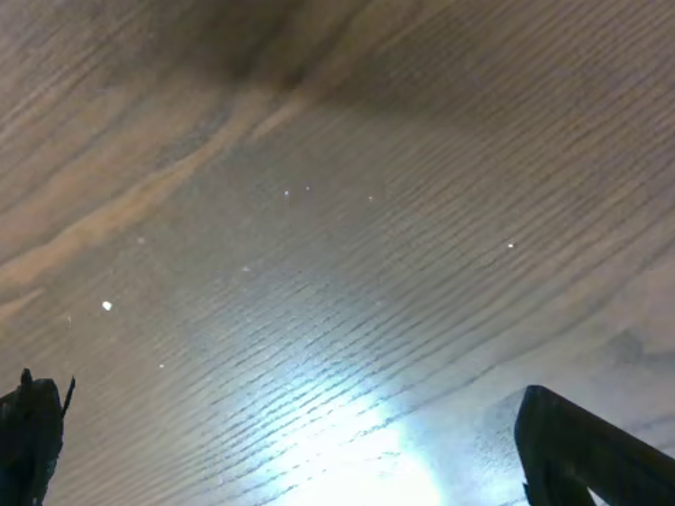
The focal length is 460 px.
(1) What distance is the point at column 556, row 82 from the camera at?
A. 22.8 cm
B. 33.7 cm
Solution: A
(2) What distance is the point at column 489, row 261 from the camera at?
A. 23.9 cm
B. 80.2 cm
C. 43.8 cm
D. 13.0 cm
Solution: A
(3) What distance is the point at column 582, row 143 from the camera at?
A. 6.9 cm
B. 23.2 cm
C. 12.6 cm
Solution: B
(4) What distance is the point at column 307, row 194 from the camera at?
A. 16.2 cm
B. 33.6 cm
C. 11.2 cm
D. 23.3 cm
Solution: D
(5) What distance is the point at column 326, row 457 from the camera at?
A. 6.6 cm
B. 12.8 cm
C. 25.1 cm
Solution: C
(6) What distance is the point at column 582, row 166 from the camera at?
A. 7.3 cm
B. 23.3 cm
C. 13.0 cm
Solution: B
